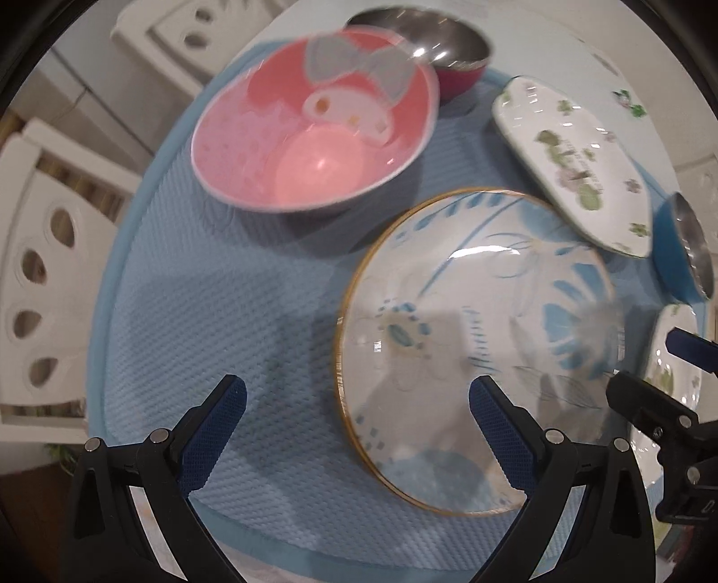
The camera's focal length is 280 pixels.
The estimated depth of point (418, 284) from the camera is 162 mm.
The distance between the camera and point (388, 330) comes out to 158 mm.
Measured from the camera, point (401, 371) is 154 mm away.
The distance from point (555, 257) to point (510, 460) is 158 mm.
The range from the camera to point (555, 257) is 161 mm.
The distance between the camera and point (510, 460) comes out to 67 mm.
The z-distance from the camera to point (211, 279) is 167 mm.
